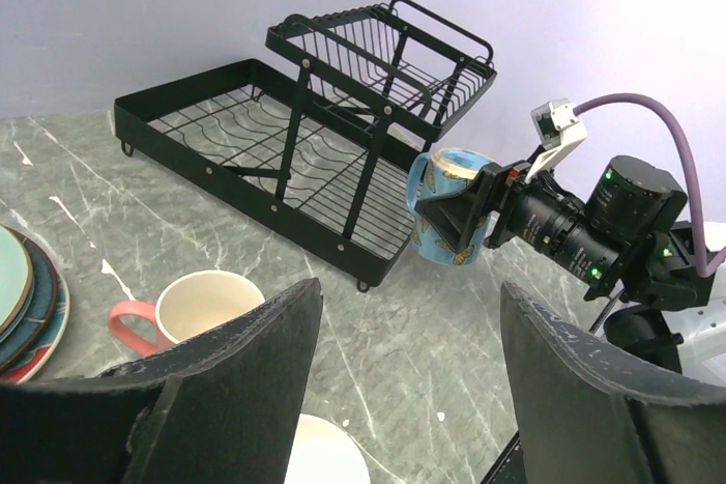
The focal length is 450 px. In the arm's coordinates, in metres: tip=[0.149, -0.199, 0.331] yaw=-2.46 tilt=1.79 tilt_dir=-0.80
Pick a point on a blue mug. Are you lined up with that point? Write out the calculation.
Blue mug: pixel (452, 165)
Going straight down, the gripper lands: below the picture
Gap right in the picture ≈ 0.073 m
Gap up in the picture ≈ 0.319 m
Picture right, in the arm's axes = (cos(yaw), sin(yaw)) = (cos(-2.46), sin(-2.46)) = (-0.777, -0.630)
Picture up, in the arm's axes = (-sin(yaw), cos(yaw)) = (0.630, -0.777)
Move = gap right · picture right + gap up · picture up = 0.073 · (-0.777, -0.630) + 0.319 · (0.630, -0.777) = (0.144, -0.294) m
Target = tip + move = (0.149, -0.199) + (0.144, -0.294) = (0.293, -0.493) m
Distance to move = √(0.144² + (-0.294)²) = 0.327 m
Lined up (within 0.02 m)? 0.327 ≥ 0.02, so no
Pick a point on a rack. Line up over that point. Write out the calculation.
Rack: pixel (292, 146)
Going straight down, the gripper lands: below the picture
Gap right in the picture ≈ -0.093 m
Gap up in the picture ≈ 0.351 m
Picture right, in the arm's axes = (cos(yaw), sin(yaw)) = (cos(-2.46), sin(-2.46)) = (-0.777, -0.630)
Picture up, in the arm's axes = (-sin(yaw), cos(yaw)) = (0.630, -0.777)
Move = gap right · picture right + gap up · picture up = -0.093 · (-0.777, -0.630) + 0.351 · (0.630, -0.777) = (0.293, -0.214) m
Target = tip + move = (0.149, -0.199) + (0.293, -0.214) = (0.442, -0.413) m
Distance to move = √(0.293² + (-0.214)²) = 0.363 m
Lined up before moving (within 0.02 m)? 0.363 ≥ 0.02, so no
